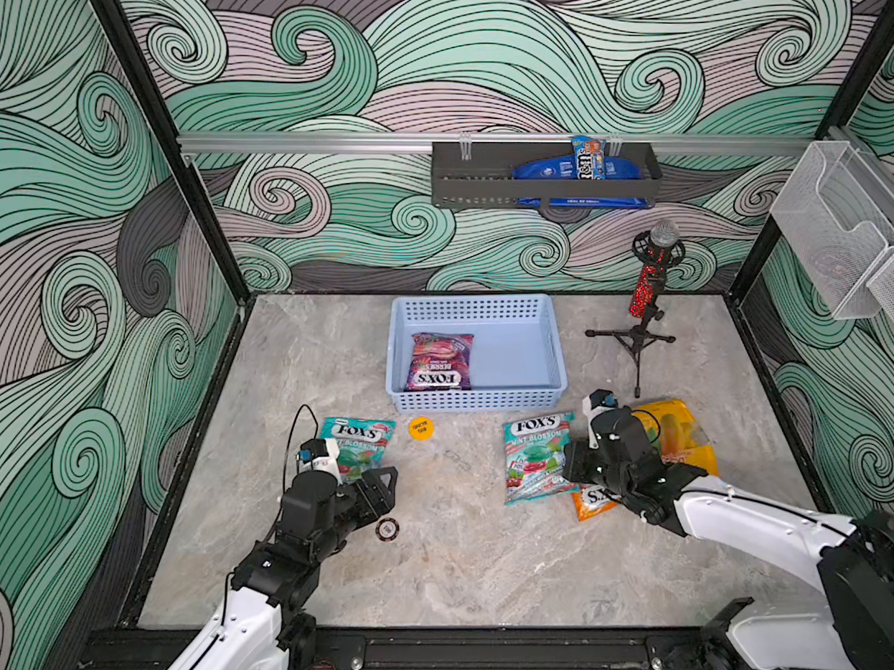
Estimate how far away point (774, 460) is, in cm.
96.2
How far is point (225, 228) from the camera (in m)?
1.14
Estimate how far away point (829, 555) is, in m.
0.45
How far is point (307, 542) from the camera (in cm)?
63.2
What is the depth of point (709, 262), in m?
1.22
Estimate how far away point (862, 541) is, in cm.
47.2
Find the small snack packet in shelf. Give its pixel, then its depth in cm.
(590, 152), 92.4 cm
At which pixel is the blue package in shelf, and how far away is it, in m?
(555, 167), 0.949 m
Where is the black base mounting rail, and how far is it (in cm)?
(415, 665), 76.0 cm
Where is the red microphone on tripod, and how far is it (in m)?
(656, 250), 0.977 m
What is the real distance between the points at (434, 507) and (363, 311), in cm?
50.2
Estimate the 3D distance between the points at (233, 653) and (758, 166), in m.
1.16
